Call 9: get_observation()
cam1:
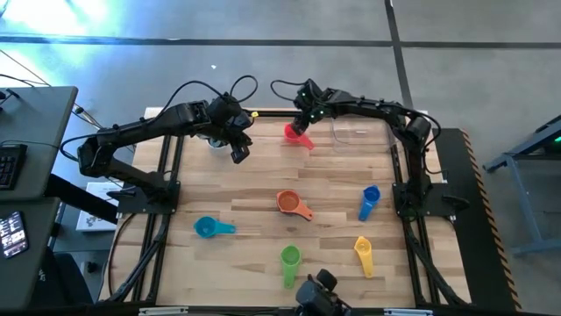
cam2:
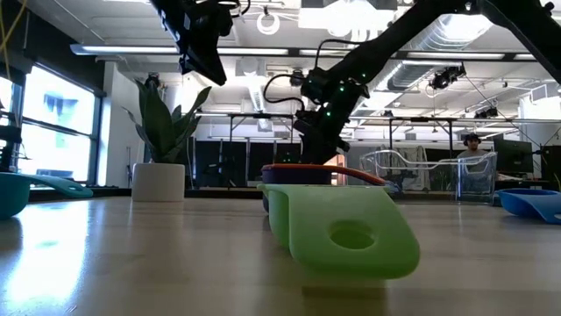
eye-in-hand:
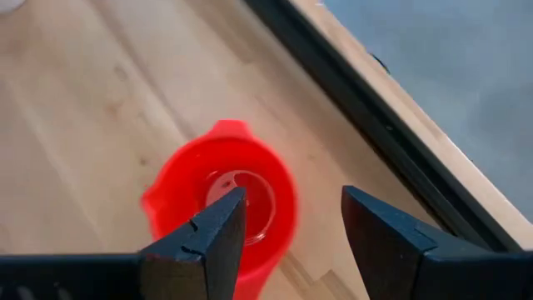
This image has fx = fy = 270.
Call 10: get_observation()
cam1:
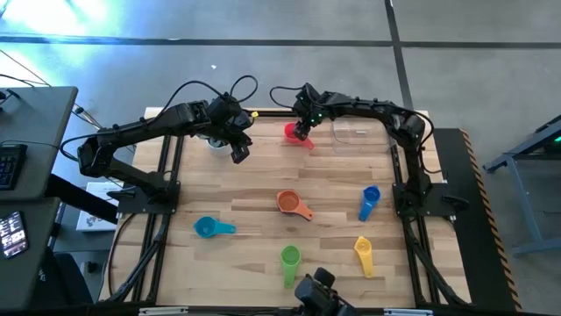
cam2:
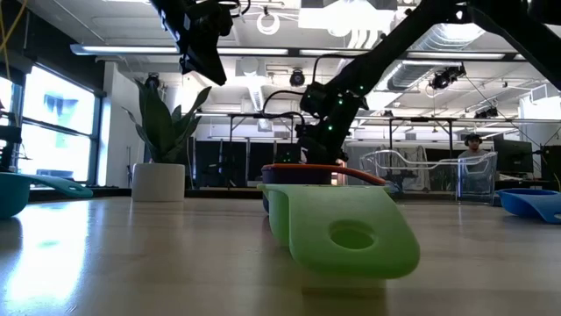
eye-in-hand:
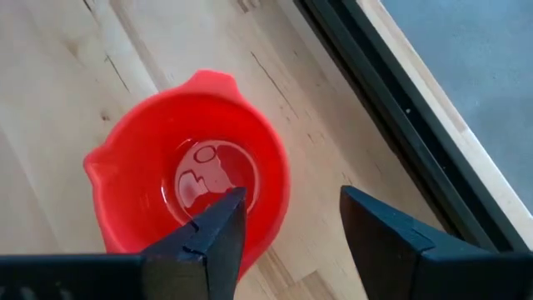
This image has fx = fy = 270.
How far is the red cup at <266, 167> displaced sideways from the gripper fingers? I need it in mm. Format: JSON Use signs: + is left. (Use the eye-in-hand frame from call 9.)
{"left_mm": 13}
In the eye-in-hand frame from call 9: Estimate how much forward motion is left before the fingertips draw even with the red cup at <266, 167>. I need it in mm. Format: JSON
{"value_mm": 40}
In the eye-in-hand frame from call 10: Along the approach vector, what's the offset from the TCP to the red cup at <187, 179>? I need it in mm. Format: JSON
{"value_mm": 33}
